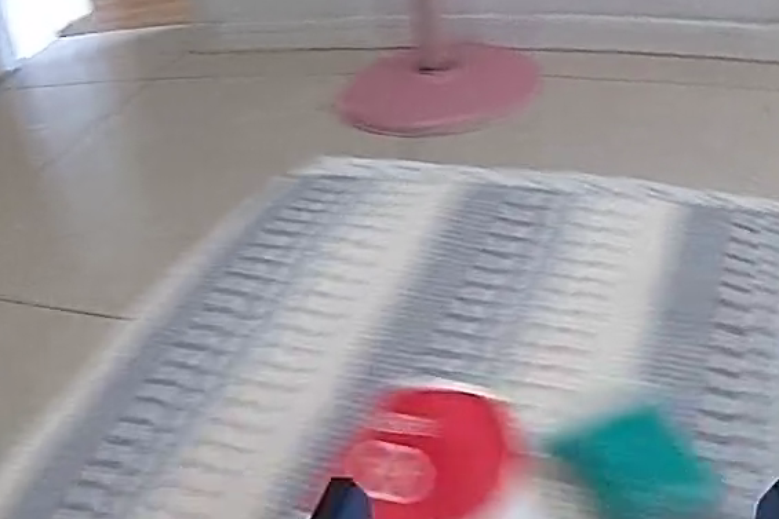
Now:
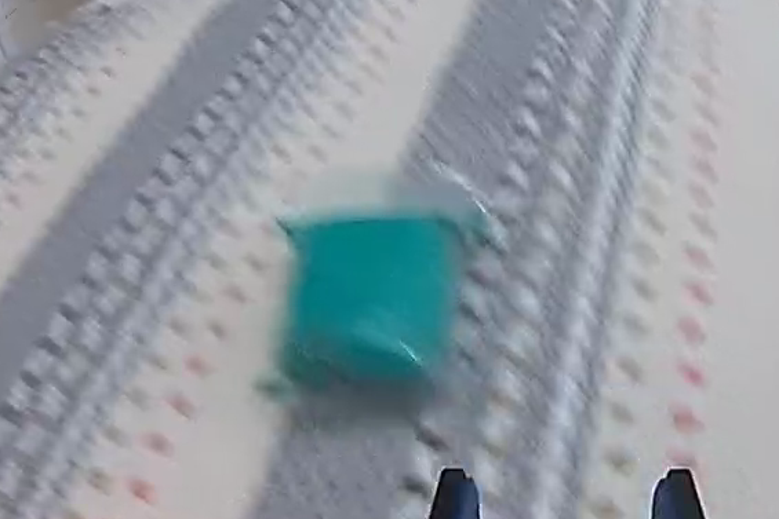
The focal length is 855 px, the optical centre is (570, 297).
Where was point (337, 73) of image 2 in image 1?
[567, 281]
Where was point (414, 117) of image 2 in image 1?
[639, 327]
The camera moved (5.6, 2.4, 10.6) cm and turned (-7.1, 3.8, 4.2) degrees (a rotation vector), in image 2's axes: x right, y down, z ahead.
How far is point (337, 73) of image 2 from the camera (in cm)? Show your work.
Match in image 1: (567, 281)
Lens distortion: too large to triangulate
Depth by eye: about 29.8 cm
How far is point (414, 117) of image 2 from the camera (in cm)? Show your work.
Match in image 1: (639, 327)
Lens distortion: small
Without the rotation = (639, 327) rotated by (7.1, -3.8, -4.2) degrees = (580, 218)
Disparity in x = 580 - 414 = 166 px
Pixels from centre = 580 - 570 = 10 px
Depth = (focal length * move right - pixels from centre * move ahead) / disparity = (855 * 5.6 - 10 * 10.6) / 166 = (4788 - 106) / 166 = 4682 / 166 = 28.2 cm
